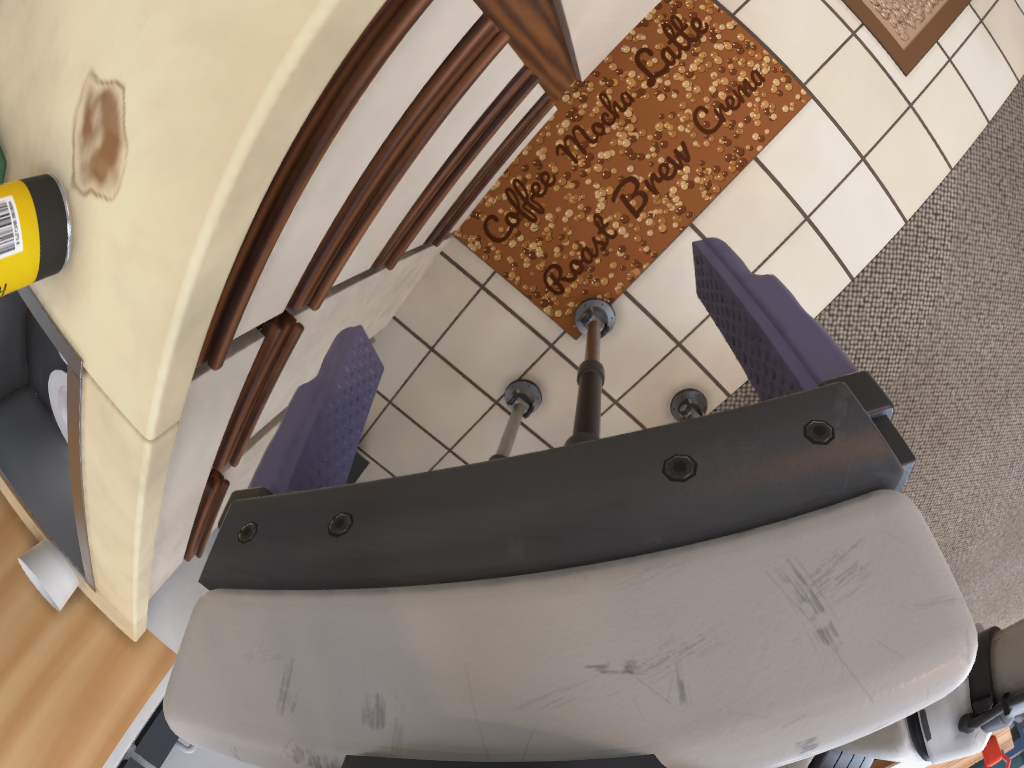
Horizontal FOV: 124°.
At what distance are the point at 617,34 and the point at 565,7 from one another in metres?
0.376

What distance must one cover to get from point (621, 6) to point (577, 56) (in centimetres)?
10.9

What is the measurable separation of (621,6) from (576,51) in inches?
4.20

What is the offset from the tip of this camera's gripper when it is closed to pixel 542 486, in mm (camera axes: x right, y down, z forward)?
(-1, 39, -88)

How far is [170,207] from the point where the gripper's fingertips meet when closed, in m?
0.197

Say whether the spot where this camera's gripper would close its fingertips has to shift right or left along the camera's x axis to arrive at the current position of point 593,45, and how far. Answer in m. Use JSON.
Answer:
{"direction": "right", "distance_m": 0.125}

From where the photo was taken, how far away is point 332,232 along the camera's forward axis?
0.393 m

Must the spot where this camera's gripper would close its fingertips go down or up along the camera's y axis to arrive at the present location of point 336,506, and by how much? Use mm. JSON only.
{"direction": "down", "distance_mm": 45}

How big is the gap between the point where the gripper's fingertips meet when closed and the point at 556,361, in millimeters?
1025

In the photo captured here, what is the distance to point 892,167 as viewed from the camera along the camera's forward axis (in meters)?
0.782

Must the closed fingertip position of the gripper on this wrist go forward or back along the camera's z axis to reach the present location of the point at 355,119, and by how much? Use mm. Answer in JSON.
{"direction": "forward", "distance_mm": 123}

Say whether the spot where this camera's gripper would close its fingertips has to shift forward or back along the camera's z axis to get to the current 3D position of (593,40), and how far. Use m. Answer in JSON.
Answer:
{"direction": "forward", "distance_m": 0.435}

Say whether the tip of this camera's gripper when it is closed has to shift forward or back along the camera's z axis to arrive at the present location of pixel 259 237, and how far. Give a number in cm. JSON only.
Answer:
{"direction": "forward", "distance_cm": 11.5}

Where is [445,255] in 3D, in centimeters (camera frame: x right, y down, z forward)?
(-16.1, -31.1, 110.5)

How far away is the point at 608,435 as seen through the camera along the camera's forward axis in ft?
4.040

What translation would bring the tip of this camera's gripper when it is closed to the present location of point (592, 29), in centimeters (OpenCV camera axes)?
(10.9, -47.8, 38.1)

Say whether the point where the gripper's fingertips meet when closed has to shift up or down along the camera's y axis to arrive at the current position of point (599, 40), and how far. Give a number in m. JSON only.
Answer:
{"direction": "up", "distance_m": 0.529}

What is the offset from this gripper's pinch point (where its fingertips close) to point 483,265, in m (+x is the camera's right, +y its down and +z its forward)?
(-0.073, -0.257, 0.947)

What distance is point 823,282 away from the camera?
946mm

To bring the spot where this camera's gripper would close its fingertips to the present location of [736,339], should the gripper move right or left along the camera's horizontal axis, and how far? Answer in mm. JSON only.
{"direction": "right", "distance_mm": 53}
